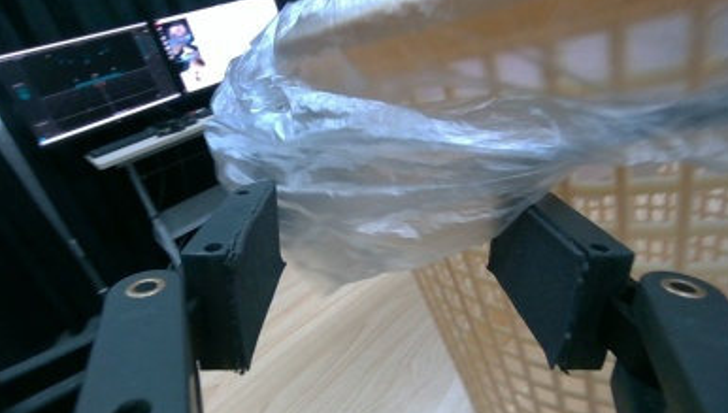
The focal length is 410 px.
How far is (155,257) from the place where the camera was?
202.3 cm

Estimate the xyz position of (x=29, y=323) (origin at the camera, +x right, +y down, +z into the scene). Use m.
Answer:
(-1.466, 0.512, 1.744)

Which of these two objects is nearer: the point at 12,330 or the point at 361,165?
the point at 361,165

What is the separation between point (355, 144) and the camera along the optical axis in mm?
101

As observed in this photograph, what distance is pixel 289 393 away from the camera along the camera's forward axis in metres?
0.338

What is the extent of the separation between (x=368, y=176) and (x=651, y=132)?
0.194 ft

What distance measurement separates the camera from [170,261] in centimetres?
203.2

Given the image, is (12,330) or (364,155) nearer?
(364,155)

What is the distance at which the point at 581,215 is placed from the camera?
0.283 ft

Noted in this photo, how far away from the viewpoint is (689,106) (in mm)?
77

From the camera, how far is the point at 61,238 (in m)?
1.807

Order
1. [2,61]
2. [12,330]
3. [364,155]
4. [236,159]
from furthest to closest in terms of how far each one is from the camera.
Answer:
[12,330], [2,61], [236,159], [364,155]

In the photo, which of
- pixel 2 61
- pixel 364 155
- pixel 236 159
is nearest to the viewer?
pixel 364 155

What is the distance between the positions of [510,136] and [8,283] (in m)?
2.244

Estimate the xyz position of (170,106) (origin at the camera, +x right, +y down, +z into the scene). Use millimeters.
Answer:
(-921, -476, 1920)

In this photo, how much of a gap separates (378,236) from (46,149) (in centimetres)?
198.9

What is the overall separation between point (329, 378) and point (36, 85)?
1849 millimetres

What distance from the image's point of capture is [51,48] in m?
1.580

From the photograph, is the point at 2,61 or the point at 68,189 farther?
the point at 68,189

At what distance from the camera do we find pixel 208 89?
2.037 meters

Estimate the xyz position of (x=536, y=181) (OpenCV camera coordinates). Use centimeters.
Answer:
(3.7, -0.5, 8.7)

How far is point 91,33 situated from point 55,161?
0.569m

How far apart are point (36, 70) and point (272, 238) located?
199.6cm
